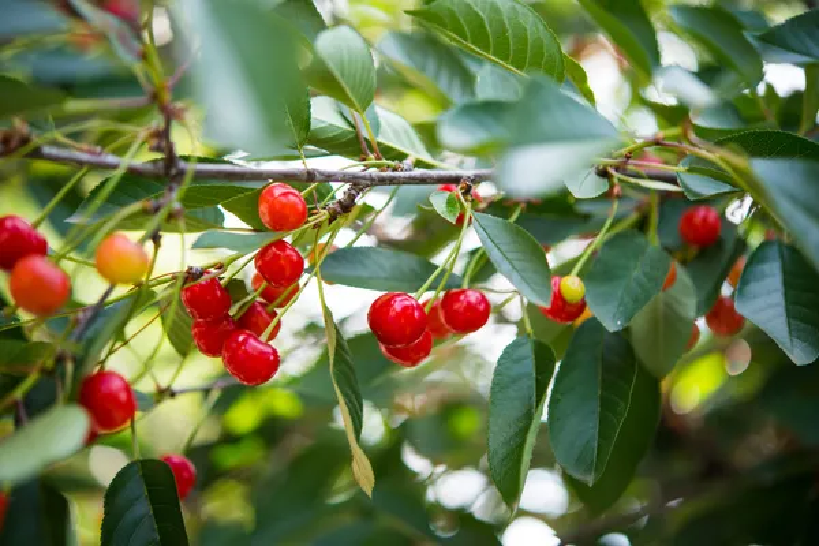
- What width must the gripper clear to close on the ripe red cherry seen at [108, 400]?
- 20 millimetres
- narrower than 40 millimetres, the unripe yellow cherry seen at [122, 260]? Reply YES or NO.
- YES
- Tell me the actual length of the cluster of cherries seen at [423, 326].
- 48 millimetres
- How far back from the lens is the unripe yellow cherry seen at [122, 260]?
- 345 millimetres
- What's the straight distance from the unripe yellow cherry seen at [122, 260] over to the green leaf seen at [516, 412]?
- 164 millimetres
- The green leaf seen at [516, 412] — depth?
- 428 millimetres
